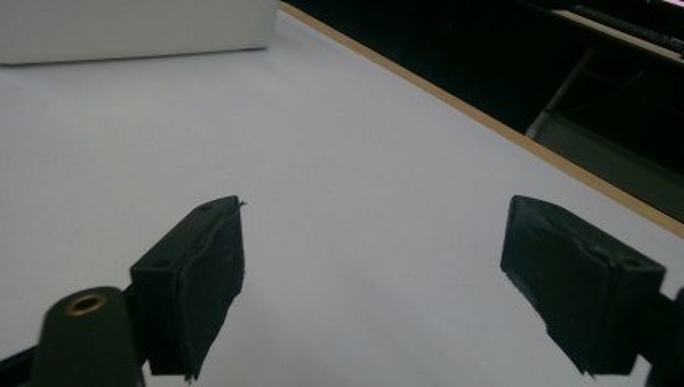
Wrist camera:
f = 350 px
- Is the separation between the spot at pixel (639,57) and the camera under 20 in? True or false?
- False.
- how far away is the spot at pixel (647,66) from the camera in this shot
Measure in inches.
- 34 in.
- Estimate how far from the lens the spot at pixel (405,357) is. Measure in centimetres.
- 17 cm.
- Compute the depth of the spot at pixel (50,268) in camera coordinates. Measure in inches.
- 6 in.
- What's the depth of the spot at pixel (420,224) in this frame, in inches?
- 10 in.
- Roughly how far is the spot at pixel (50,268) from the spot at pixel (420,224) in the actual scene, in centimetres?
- 21 cm.
